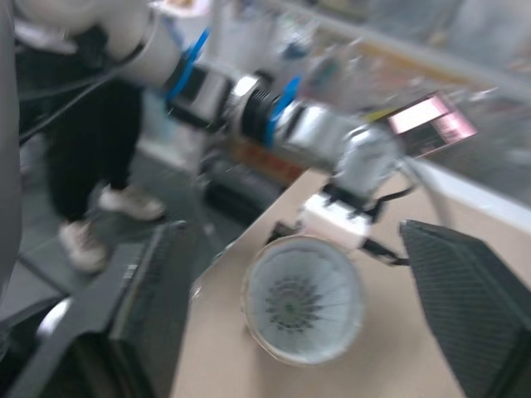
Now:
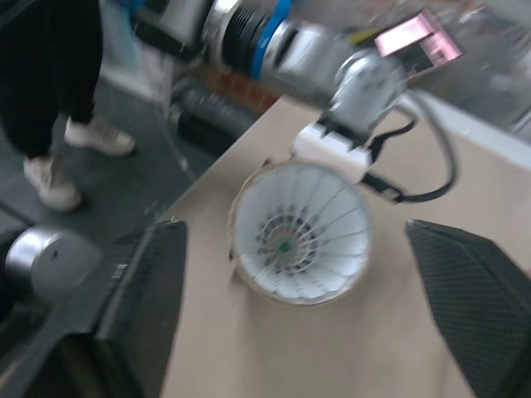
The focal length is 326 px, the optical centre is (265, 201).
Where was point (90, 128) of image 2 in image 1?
[124, 195]
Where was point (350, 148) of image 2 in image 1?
[352, 215]
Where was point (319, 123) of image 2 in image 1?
[324, 191]
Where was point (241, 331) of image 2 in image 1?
[248, 387]
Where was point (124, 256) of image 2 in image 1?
on the gripper
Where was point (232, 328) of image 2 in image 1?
[240, 384]
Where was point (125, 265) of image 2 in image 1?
on the gripper
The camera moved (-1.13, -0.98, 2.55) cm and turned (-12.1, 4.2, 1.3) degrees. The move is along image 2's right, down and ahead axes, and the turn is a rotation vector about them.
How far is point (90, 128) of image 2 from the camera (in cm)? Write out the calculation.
Same point in image 1: (124, 195)
Lens distortion: small
With the camera's turn undone = (124, 195) rotated by (12.1, -4.2, -1.3) degrees = (89, 127)
Shift in x = 89 − 90 = -1 px, too small to triangulate
Estimated depth ≈ 106.3 cm
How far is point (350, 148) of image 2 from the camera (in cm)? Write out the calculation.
Same point in image 1: (352, 215)
Lens distortion: small
With the camera's turn undone = (352, 215) rotated by (12.1, -4.2, -1.3) degrees = (327, 144)
Shift in x = 327 − 350 = -23 px
Pixels from centre = 327 − 265 = 62 px
Depth = (focal length × move right − pixels from centre × move ahead) ÷ shift = (326 × (-1.13) − 62 × 2.55) ÷ (-23) = (-368.38 − 158.1) ÷ (-23) = -526.48 ÷ (-23) = 22.9 cm
